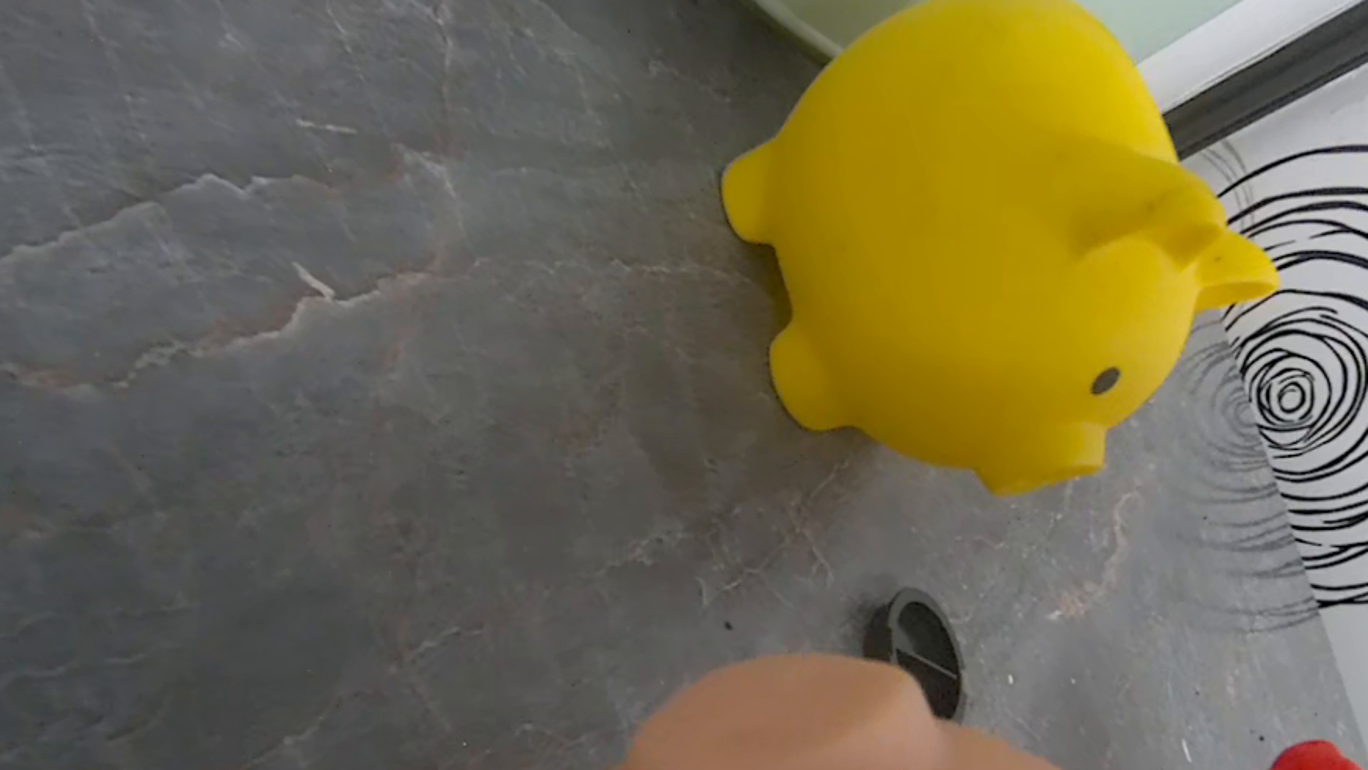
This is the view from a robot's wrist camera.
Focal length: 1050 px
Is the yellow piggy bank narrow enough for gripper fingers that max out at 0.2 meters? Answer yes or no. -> Yes
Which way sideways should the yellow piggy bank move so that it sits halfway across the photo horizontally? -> Left
